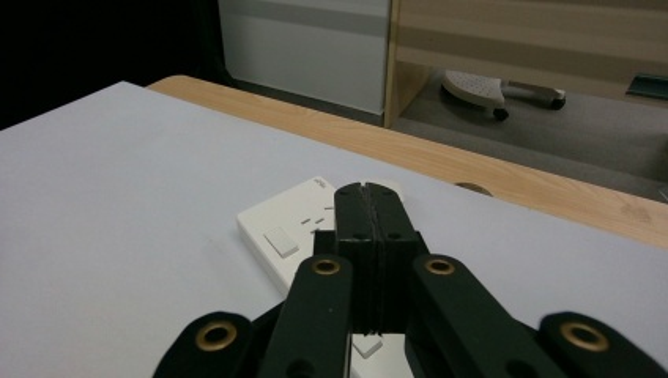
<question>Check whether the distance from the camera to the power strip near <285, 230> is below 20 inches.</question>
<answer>yep</answer>
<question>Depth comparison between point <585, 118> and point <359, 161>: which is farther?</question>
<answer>point <585, 118></answer>
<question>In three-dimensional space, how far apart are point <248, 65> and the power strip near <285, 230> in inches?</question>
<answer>65.5</answer>
